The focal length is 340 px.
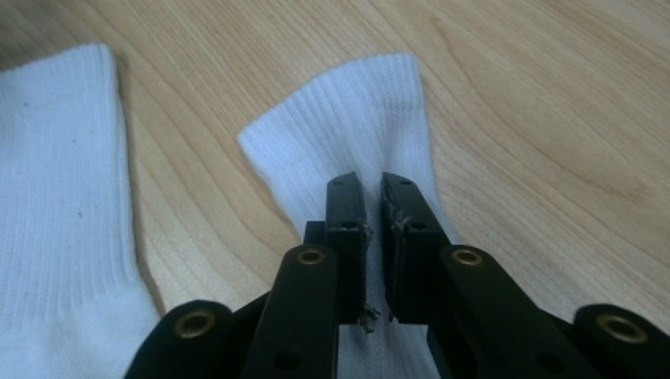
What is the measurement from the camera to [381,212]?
9.1cm

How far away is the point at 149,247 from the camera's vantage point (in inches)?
4.51

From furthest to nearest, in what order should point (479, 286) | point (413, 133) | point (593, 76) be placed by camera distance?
point (593, 76) → point (413, 133) → point (479, 286)

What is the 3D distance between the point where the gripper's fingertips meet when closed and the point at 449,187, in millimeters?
31

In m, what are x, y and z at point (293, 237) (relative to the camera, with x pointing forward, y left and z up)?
(0.111, 0.013, -0.016)

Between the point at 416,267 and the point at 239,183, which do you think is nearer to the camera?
the point at 416,267

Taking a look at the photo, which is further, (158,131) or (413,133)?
(158,131)

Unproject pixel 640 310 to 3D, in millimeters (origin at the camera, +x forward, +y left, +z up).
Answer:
(101, -91, -36)

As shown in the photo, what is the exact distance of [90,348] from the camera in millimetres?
101

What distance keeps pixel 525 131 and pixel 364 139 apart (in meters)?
0.066

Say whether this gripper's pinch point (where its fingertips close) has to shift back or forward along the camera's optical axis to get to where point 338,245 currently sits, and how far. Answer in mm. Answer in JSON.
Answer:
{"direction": "back", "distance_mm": 38}

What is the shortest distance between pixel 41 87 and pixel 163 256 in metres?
0.085

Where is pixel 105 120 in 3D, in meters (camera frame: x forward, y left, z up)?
(0.126, 0.085, 0.025)

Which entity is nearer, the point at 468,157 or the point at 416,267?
the point at 416,267

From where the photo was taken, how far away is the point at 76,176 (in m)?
0.120

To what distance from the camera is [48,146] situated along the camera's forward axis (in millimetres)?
125

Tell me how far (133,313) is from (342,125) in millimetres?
85

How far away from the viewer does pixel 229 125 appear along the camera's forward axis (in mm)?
128

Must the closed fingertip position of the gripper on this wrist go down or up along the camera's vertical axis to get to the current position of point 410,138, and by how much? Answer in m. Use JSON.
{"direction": "up", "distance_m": 0.021}

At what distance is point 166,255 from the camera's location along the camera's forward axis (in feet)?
0.372

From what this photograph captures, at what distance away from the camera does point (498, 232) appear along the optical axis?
110 mm

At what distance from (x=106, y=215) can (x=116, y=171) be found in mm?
16

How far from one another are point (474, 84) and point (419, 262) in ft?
0.282

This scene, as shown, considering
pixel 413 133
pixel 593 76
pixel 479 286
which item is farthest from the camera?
pixel 593 76

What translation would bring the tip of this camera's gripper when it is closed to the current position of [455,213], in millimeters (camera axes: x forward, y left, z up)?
(1, -31, -2)

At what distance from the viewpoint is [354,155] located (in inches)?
3.74

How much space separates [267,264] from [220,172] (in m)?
0.037
